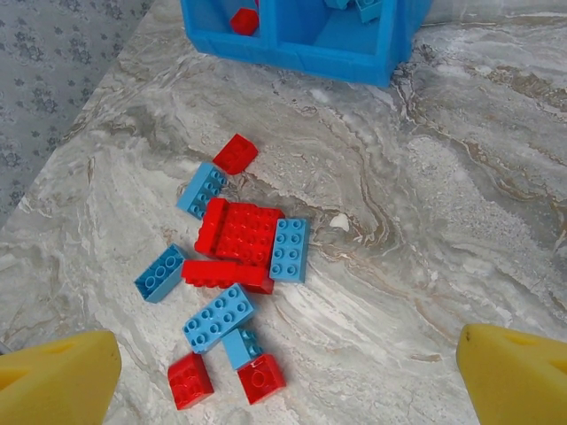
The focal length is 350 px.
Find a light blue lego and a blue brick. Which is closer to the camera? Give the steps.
Light blue lego: pixel (207, 181), depth ~ 41.3 cm
Blue brick: pixel (231, 309), depth ~ 32.4 cm
Compare the depths: 32.4 < 41.3
Closer to the camera: blue brick
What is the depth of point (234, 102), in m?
0.492
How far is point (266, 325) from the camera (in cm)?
34.9
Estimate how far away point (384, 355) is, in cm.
30.3
